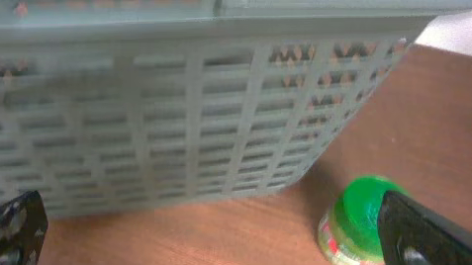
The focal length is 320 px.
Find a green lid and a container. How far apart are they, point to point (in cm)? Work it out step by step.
Green lid: at (357, 208), depth ≈ 27.8 cm
Container: at (208, 37), depth ≈ 15.5 cm
Offset across the image ≈ 18.1 cm
Depth offset = 27.8 − 15.5 = 12.3 cm
Distance = √(offset across the image² + depth offset²) = √(18.1² + 12.3²) = 21.9 cm
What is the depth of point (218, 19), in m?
0.136
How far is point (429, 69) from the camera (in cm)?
54.5
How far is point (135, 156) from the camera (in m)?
0.240
